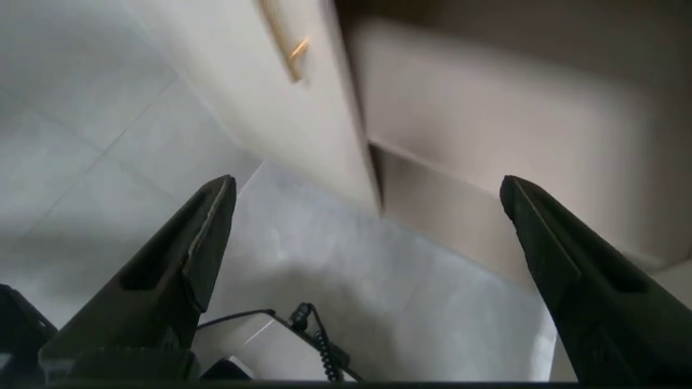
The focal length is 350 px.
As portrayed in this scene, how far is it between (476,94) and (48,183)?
2.361 feet

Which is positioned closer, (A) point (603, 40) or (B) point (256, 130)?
(A) point (603, 40)

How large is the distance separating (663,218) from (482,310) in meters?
0.44

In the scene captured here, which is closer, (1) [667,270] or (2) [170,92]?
(1) [667,270]

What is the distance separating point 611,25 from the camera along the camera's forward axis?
1.720 ft

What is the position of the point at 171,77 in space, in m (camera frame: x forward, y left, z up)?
(0.696, 0.344, 0.228)

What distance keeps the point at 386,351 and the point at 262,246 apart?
40.9cm

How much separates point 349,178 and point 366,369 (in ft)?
1.40

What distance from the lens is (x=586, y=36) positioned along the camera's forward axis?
524mm

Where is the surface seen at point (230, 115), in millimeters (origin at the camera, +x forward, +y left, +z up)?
(734, 238, 161)

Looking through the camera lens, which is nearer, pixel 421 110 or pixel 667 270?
pixel 667 270

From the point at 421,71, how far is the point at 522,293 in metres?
0.52

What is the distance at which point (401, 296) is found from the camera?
81.4 centimetres

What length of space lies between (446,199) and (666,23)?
42.5 centimetres

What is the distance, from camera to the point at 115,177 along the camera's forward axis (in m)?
0.69

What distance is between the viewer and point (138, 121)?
26.77 inches

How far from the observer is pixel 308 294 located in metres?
0.87

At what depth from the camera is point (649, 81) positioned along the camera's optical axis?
473 mm

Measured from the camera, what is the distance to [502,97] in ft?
1.66

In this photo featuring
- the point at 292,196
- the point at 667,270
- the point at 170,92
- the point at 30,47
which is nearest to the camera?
the point at 667,270

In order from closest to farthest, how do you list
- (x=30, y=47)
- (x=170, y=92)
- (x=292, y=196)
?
(x=30, y=47), (x=170, y=92), (x=292, y=196)

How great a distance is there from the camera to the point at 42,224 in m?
0.63

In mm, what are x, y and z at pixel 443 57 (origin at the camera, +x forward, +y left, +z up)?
(558, -155, 213)
